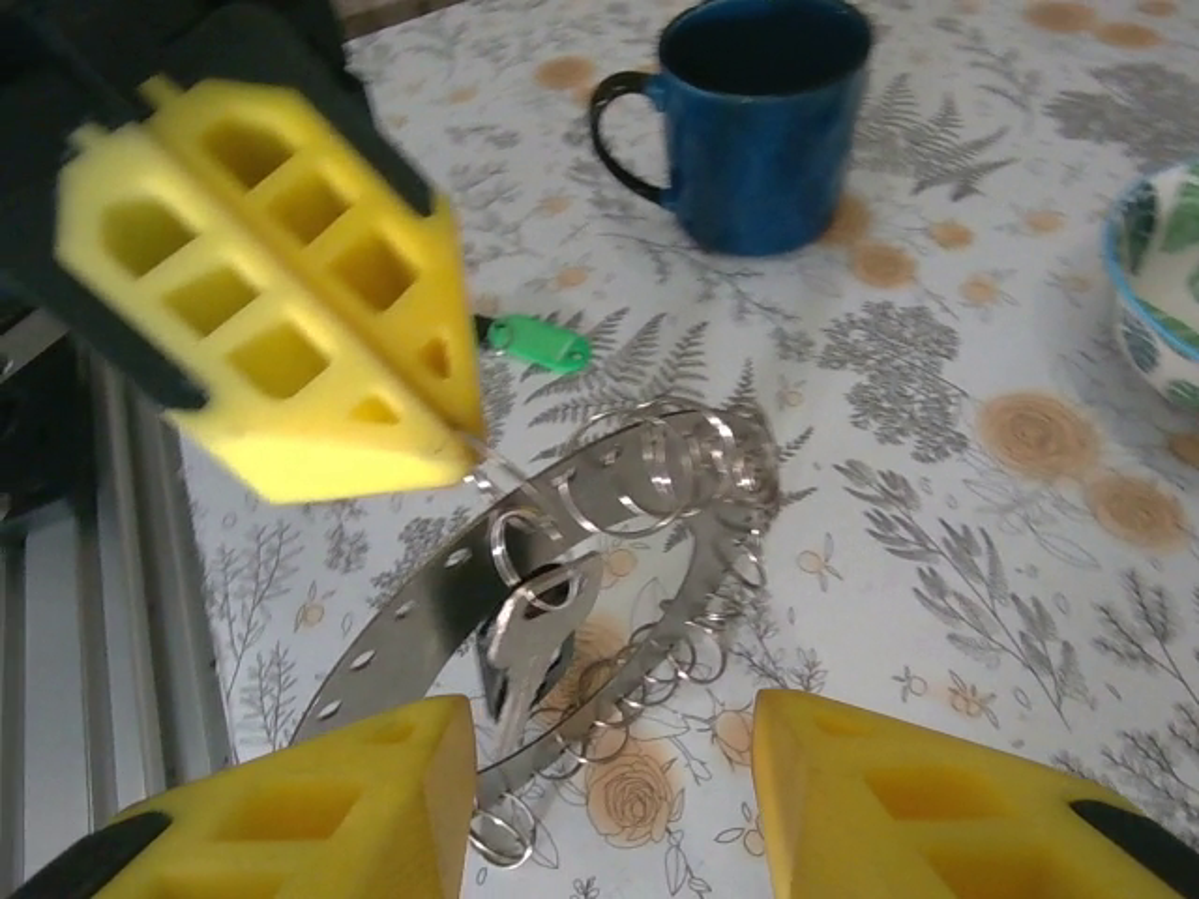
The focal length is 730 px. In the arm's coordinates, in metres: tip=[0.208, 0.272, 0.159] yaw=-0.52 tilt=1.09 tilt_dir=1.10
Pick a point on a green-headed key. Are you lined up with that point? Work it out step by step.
Green-headed key: pixel (534, 341)
Where the gripper would land if lowered vertically: (661, 875)
Gap right in the picture ≈ -0.043 m
Gap up in the picture ≈ 0.208 m
Picture right, in the arm's axes = (cos(yaw), sin(yaw)) = (cos(-0.52), sin(-0.52)) = (0.868, -0.497)
Picture up, in the arm's axes = (-sin(yaw), cos(yaw)) = (0.497, 0.868)
Move = gap right * picture right + gap up * picture up = -0.043 * (0.868, -0.497) + 0.208 * (0.497, 0.868) = (0.066, 0.202) m
Goal = tip + move = (0.208, 0.272) + (0.066, 0.202) = (0.274, 0.474) m
Length of the move = sqrt(0.066^2 + 0.202^2) = 0.213 m
Lined up (within 0.02 m)? 0.213 >= 0.02, so no
